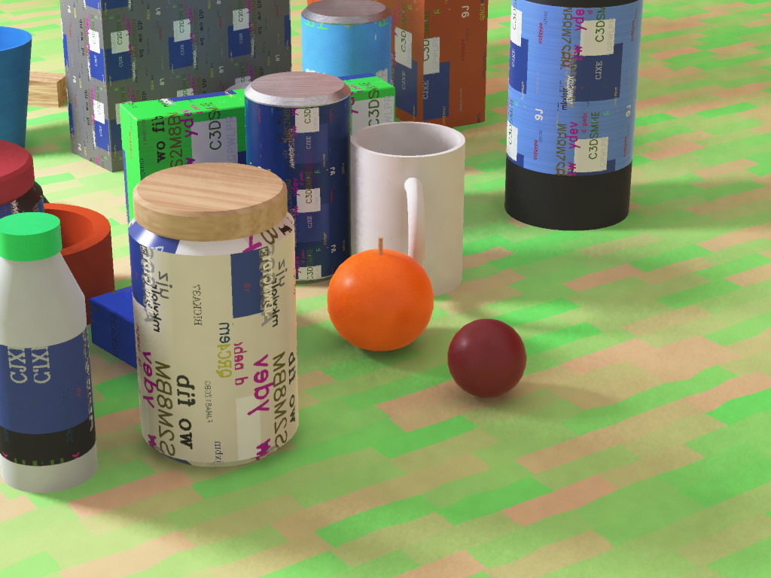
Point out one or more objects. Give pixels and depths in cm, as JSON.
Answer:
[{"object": "can", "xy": [307, 160], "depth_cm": 98.2}, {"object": "ball", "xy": [486, 357], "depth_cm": 85.0}]

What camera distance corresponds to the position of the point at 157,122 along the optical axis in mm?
1031

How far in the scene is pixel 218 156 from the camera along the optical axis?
1058 mm

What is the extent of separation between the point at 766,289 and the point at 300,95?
316mm

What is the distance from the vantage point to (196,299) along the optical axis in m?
0.76

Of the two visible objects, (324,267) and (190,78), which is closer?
(324,267)

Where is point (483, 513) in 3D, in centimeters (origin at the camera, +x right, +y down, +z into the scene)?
(4.6, 10.7, 76.5)

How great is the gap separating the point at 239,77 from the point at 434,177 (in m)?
0.34

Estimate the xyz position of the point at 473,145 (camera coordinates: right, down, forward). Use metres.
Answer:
(0.070, -0.113, 1.274)

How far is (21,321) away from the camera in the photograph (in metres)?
0.74

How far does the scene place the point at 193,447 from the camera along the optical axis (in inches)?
31.27

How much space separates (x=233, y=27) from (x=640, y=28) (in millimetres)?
332

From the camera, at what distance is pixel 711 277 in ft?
3.38

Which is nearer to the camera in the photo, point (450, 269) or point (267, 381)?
point (267, 381)

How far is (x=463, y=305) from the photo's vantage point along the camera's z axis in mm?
987

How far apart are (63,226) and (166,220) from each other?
0.27 metres

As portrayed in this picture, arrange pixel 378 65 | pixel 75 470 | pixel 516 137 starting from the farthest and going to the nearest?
pixel 378 65 > pixel 516 137 > pixel 75 470

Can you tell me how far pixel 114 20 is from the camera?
46.10 inches
